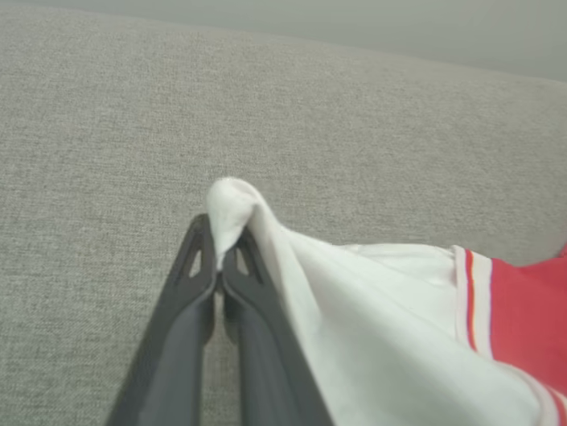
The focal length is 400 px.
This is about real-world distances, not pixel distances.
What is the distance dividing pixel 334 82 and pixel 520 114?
0.160m

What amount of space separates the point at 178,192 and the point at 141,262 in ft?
0.145

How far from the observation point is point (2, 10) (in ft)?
0.940

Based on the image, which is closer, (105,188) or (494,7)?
(105,188)

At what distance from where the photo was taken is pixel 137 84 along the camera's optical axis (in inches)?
9.45

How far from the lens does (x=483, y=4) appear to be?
62.2 cm

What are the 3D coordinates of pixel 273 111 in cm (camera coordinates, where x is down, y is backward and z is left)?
(-6.6, -25.5, 0.7)

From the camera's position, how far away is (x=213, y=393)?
0.132 metres

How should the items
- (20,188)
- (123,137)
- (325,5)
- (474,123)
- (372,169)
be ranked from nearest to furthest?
1. (20,188)
2. (123,137)
3. (372,169)
4. (474,123)
5. (325,5)

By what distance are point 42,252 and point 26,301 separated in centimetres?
2.2

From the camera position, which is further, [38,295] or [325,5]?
[325,5]

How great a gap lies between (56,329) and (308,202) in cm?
13.0

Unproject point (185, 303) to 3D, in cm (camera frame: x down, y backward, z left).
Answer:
(1.7, -7.3, 1.9)

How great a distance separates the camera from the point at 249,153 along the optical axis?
0.219m

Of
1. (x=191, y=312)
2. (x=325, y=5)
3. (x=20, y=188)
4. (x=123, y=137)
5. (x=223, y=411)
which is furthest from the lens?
(x=325, y=5)

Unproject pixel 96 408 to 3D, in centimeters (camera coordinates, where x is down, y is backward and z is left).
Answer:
(6.4, -11.9, 6.0)

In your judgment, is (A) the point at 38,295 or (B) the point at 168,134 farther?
(B) the point at 168,134

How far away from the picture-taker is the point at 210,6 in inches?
21.90

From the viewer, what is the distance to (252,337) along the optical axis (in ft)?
0.234

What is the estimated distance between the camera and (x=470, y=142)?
0.292m

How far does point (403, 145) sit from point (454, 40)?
0.489m

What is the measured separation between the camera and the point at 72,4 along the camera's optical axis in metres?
0.517

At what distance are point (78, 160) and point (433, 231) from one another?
0.607 feet
